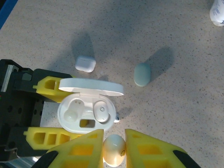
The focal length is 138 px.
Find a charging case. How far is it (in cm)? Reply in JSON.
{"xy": [91, 87], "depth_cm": 11.2}
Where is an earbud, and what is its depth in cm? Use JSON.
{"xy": [113, 151], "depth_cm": 8.0}
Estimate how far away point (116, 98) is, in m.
0.363
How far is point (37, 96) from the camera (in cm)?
15.9
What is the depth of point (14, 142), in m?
0.125
